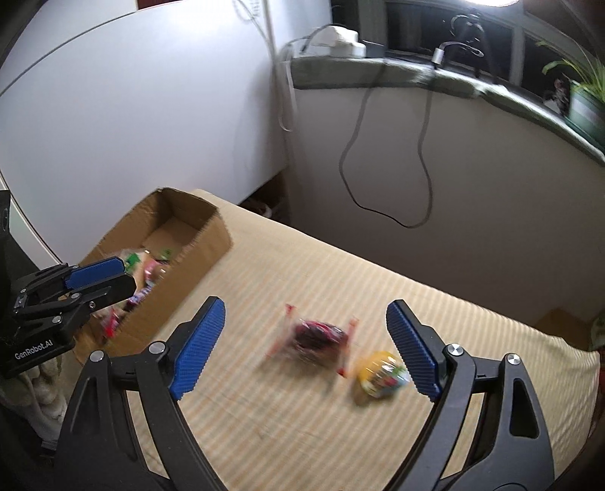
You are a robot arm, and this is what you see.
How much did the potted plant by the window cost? I can't tell what the plant cost from a photo.
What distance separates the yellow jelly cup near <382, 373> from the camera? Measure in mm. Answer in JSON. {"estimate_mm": 166}
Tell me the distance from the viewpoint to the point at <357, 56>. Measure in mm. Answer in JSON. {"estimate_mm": 367}
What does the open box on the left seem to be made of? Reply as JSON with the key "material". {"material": "cardboard"}
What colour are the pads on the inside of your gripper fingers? The pads on my gripper fingers are blue.
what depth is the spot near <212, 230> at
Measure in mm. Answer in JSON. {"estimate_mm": 252}
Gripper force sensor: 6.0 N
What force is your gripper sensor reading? My gripper force sensor is reading 6.0 N.
